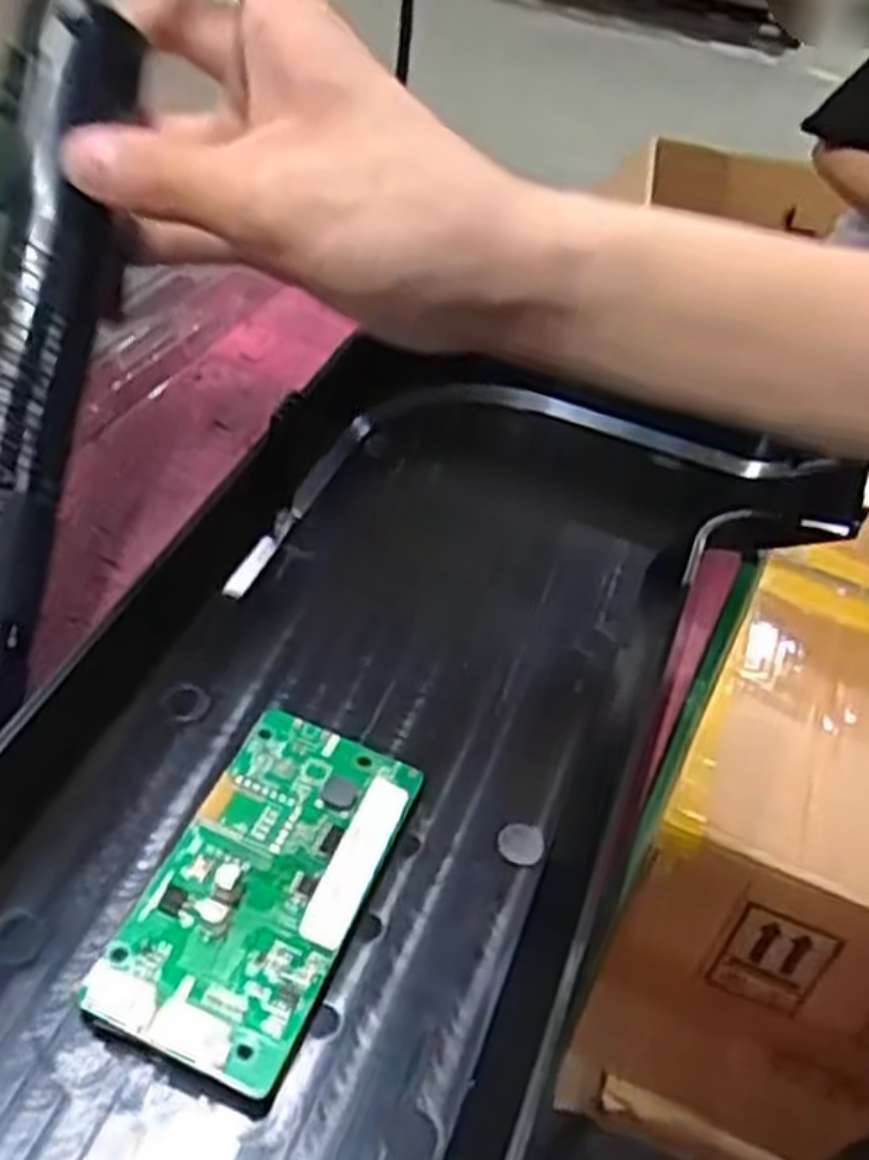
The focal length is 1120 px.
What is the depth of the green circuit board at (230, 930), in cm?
27.6
